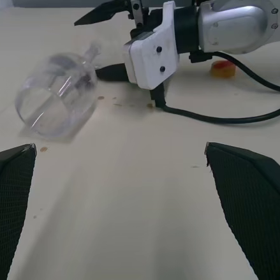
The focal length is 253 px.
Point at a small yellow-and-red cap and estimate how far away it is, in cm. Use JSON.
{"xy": [224, 69], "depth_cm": 32.4}
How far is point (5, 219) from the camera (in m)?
0.072
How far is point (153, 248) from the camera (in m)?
0.169
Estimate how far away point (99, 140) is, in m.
0.261
